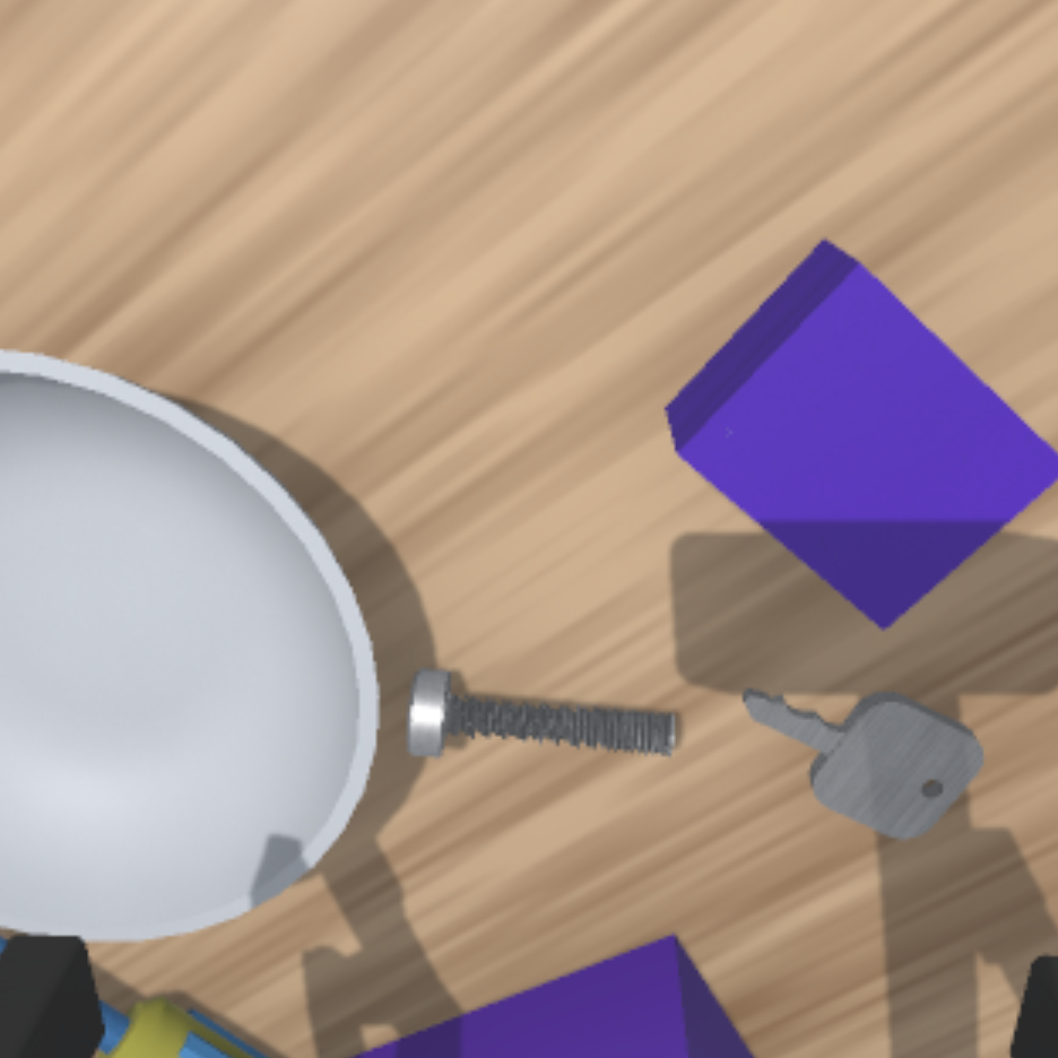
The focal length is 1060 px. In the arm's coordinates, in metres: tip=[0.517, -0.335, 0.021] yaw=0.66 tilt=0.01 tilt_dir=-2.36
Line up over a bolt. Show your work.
Bolt: pixel (462, 717)
Going straight down, the gripper lands at: (563, 668)
Gap right in the image ≈ -0.017 m
Gap up in the image ≈ -0.004 m
Image right, in the arm's axes = (cos(yaw), sin(yaw)) = (cos(0.66), sin(0.66)) = (0.790, 0.613)
Image up, in the arm's axes = (-sin(yaw), cos(yaw)) = (-0.613, 0.790)
Move = gap right × image right + gap up × image up = -0.017 × (0.790, 0.613) + (-0.004) × (-0.613, 0.790) = (-0.011, -0.014) m
Goal = tip + move = (0.517, -0.335) + (-0.011, -0.014) = (0.506, -0.349) m
Length of the move = √((-0.011)² + (-0.014)²) = 0.018 m
Lined up before moving (within 0.02 m)? 0.018 < 0.02, so yes
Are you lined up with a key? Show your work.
Key: pixel (879, 757)
Going straight down, the gripper lands at: (563, 668)
Gap right in the image ≈ 0.058 m
Gap up in the image ≈ -0.015 m
Image right, in the arm's axes = (cos(yaw), sin(yaw)) = (cos(0.66), sin(0.66)) = (0.790, 0.613)
Image up, in the arm's axes = (-sin(yaw), cos(yaw)) = (-0.613, 0.790)
Move = gap right × image right + gap up × image up = 0.058 × (0.790, 0.613) + (-0.015) × (-0.613, 0.790) = (0.055, 0.024) m
Goal = tip + move = (0.517, -0.335) + (0.055, 0.024) = (0.572, -0.311) m
Length of the move = √(0.055² + 0.024²) = 0.060 m
Lined up (within 0.02 m)? 0.060 ≥ 0.02, so no
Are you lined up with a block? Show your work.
Block: pixel (859, 439)
Going straight down, the gripper lands at: (563, 668)
Gap right in the image ≈ 0.041 m
Gap up in the image ≈ 0.052 m
Image right, in the arm's axes = (cos(yaw), sin(yaw)) = (cos(0.66), sin(0.66)) = (0.790, 0.613)
Image up, in the arm's axes = (-sin(yaw), cos(yaw)) = (-0.613, 0.790)
Move = gap right × image right + gap up × image up = 0.041 × (0.790, 0.613) + 0.052 × (-0.613, 0.790) = (0.001, 0.066) m
Goal = tip + move = (0.517, -0.335) + (0.001, 0.066) = (0.518, -0.269) m
Length of the move = √(0.001² + 0.066²) = 0.066 m
Lined up (within 0.02 m)? 0.066 ≥ 0.02, so no
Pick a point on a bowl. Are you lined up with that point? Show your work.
Bowl: pixel (35, 642)
Going straight down, the gripper lands at: (563, 668)
Gap right in the image ≈ -0.093 m
Gap up in the image ≈ 0.005 m
Image right, in the arm's axes = (cos(yaw), sin(yaw)) = (cos(0.66), sin(0.66)) = (0.790, 0.613)
Image up, in the arm's axes = (-sin(yaw), cos(yaw)) = (-0.613, 0.790)
Move = gap right × image right + gap up × image up = -0.093 × (0.790, 0.613) + 0.005 × (-0.613, 0.790) = (-0.077, -0.053) m
Goal = tip + move = (0.517, -0.335) + (-0.077, -0.053) = (0.440, -0.388) m
Length of the move = √((-0.077)² + (-0.053)²) = 0.093 m
Lined up (within 0.02 m)? 0.093 ≥ 0.02, so no
